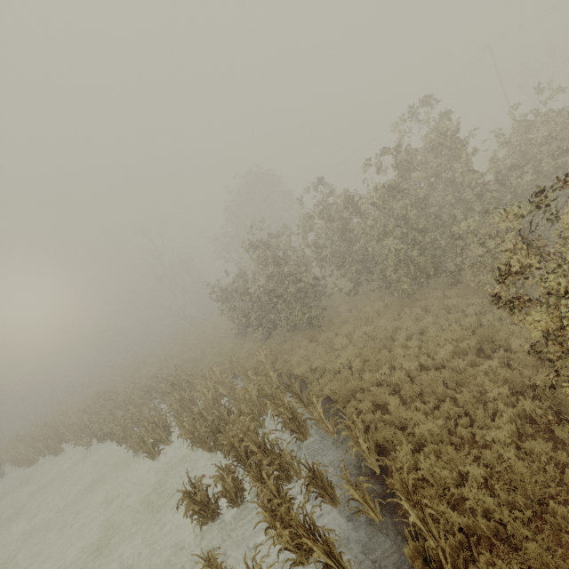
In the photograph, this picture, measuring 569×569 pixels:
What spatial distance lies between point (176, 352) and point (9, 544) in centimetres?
1647

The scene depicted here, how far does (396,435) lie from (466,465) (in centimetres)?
155

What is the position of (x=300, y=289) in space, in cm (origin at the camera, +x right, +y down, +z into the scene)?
(83, 26, 1512)

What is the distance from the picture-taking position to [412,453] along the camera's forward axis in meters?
6.45

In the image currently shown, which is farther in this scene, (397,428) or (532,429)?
(397,428)

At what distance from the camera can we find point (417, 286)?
12.1m

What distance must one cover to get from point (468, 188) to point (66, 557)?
2105 cm

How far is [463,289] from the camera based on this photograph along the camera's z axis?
11031 mm

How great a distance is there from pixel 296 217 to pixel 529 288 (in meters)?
31.4

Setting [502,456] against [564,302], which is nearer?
[564,302]

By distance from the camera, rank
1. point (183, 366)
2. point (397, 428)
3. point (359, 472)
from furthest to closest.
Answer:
point (183, 366) → point (397, 428) → point (359, 472)

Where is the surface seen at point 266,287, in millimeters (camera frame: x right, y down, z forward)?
(-991, 169, 15477)

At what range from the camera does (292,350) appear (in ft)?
50.8

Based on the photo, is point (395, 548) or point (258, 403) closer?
point (395, 548)

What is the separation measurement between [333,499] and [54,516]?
50.7 ft

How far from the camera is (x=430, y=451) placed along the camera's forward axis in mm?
6250

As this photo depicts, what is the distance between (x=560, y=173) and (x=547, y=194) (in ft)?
27.4

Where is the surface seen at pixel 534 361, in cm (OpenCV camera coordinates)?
(594, 182, 675)

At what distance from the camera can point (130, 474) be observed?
44.4 ft

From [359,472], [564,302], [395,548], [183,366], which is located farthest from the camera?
[183,366]
